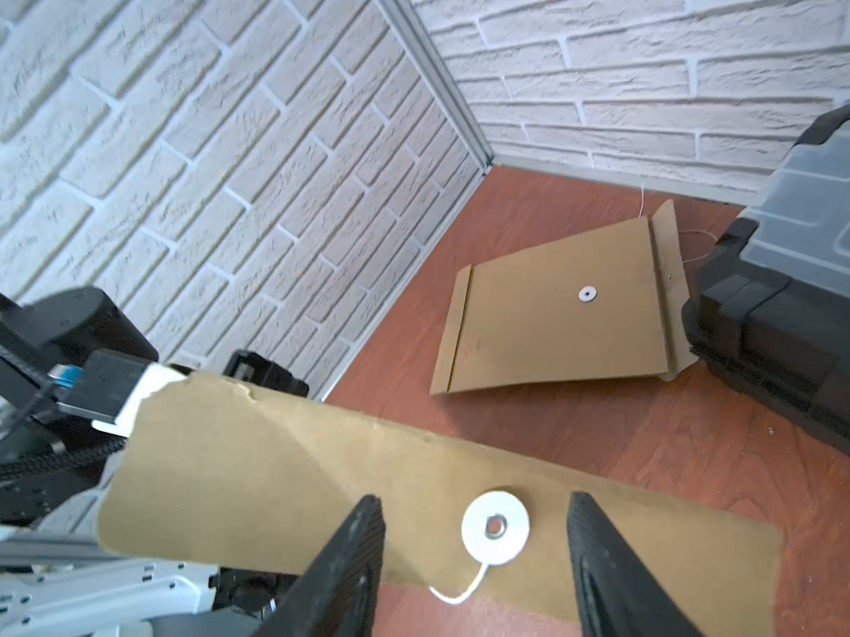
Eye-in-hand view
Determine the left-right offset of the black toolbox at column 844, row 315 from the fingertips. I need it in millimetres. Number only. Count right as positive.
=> +219
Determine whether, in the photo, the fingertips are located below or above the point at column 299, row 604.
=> above
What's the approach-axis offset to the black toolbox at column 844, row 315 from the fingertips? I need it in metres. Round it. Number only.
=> 0.13
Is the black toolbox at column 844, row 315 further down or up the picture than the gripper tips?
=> up
